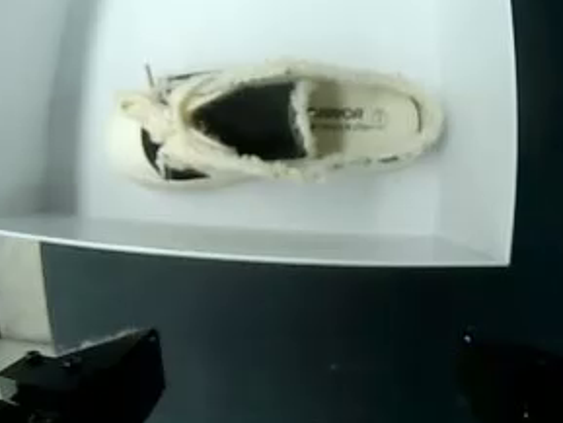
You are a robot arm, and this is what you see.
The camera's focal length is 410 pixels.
Distance of pixel (267,297) relative to pixel (330,314)? Use centimeters. Round it. Tell me briefly.
They're about 6 cm apart.
Distance of pixel (213,353) relative to pixel (275,227)? Use centimeters. Round it. Tell me briefly.
They're about 13 cm apart.
Distance of pixel (511,92) relative to pixel (316,160)? Use centimeters. Round it. Tell me briefly.
They're about 13 cm apart.
